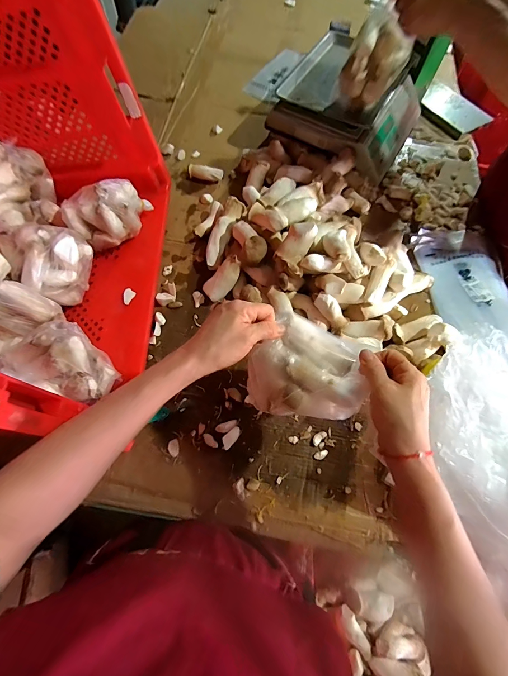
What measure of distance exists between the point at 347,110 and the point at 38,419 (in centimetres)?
84.4

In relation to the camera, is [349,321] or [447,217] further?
[447,217]

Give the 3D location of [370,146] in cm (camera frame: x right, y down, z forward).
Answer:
(26.9, -44.4, 73.5)

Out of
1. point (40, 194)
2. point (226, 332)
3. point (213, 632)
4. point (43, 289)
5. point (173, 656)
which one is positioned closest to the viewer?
point (173, 656)

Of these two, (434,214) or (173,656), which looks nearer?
(173,656)

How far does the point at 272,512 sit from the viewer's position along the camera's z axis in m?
0.48

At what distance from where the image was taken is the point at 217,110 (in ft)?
2.80

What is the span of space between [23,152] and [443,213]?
0.89 metres

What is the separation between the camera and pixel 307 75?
760 millimetres

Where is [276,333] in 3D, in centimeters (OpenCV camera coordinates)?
(2.6, -0.6, 36.7)

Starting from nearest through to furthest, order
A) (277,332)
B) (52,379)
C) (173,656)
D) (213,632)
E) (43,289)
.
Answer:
1. (173,656)
2. (213,632)
3. (277,332)
4. (52,379)
5. (43,289)

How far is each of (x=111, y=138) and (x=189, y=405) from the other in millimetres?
543

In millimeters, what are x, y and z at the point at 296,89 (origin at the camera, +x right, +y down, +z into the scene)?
(99, -582, 743)

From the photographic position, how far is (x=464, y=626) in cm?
24.9

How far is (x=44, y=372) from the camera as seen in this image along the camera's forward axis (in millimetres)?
450

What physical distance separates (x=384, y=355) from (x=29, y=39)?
0.69 meters

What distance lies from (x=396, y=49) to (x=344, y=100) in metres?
0.12

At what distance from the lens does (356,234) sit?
56.4 cm

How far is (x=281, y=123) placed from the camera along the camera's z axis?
29.95 inches

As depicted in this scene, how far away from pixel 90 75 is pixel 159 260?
31.2 centimetres

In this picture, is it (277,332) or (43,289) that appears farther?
(43,289)

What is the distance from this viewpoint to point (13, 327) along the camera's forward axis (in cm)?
49.3

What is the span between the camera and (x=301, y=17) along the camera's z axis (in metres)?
1.14
